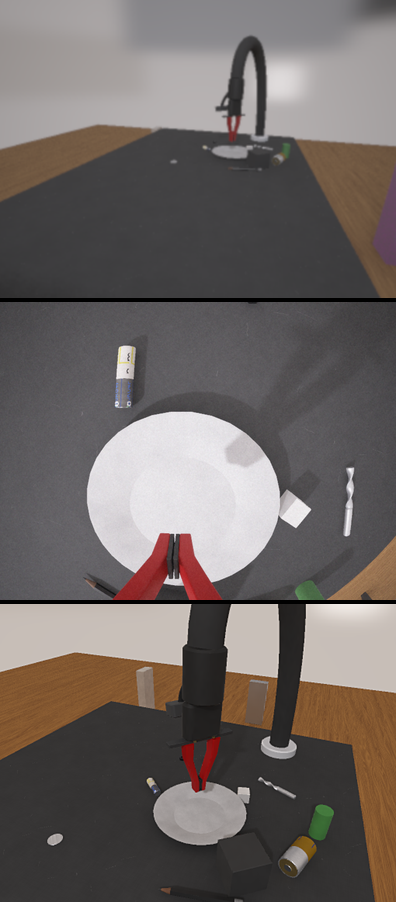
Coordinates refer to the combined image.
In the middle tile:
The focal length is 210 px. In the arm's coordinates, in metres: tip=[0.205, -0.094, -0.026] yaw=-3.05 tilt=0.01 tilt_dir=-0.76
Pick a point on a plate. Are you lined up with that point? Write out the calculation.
Plate: at (184, 491)
Going straight down, the gripper lands at: (180, 504)
Gap right in the picture ≈ 0.004 m
Gap up in the picture ≈ 0.012 m
Picture right, in the arm's axes = (cos(yaw), sin(yaw)) = (cos(-3.05), sin(-3.05)) = (-0.996, -0.091)
Picture up, in the arm's axes = (-sin(yaw), cos(yaw)) = (0.091, -0.996)
Move = gap right · picture right + gap up · picture up = 0.004 · (-0.996, -0.091) + 0.012 · (0.091, -0.996) = (-0.003, -0.012) m
Target = tip + move = (0.205, -0.094) + (-0.003, -0.012) = (0.202, -0.106) m
Length of the move = √((-0.003)² + (-0.012)²) = 0.012 m
Lined up (within 0.02 m)? 0.012 < 0.02, so yes
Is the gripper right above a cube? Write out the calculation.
Cube: at (292, 509)
Going straight down, the gripper lands at: (180, 504)
Gap right in the picture ≈ 0.097 m
Gap up in the picture ≈ 0.000 m
Picture right, in the arm's axes = (cos(yaw), sin(yaw)) = (cos(-3.05), sin(-3.05)) = (-0.996, -0.091)
Picture up, in the arm's axes = (-sin(yaw), cos(yaw)) = (0.091, -0.996)
Move = gap right · picture right + gap up · picture up = 0.097 · (-0.996, -0.091) + 0.000 · (0.091, -0.996) = (-0.097, -0.009) m
Target = tip + move = (0.205, -0.094) + (-0.097, -0.009) = (0.108, -0.103) m
Length of the move = √((-0.097)² + (-0.009)²) = 0.097 m
Lined up (within 0.02 m)? 0.097 ≥ 0.02, so no
